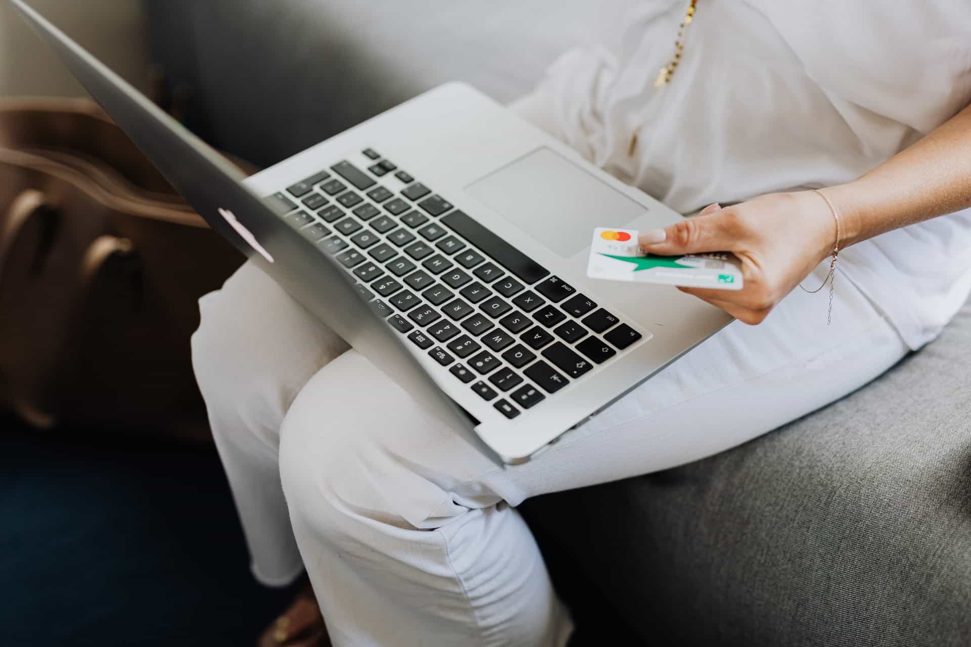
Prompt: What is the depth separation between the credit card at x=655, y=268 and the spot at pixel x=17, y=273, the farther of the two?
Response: 36.9 cm

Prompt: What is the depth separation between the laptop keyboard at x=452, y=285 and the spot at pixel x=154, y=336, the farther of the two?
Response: 31.1 cm

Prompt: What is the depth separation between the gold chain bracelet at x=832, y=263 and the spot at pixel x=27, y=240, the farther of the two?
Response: 30.7 cm

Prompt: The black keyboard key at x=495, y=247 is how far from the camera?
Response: 82.7 cm

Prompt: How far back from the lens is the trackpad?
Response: 87.0 cm

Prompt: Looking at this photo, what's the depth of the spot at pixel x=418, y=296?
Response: 80.3 cm

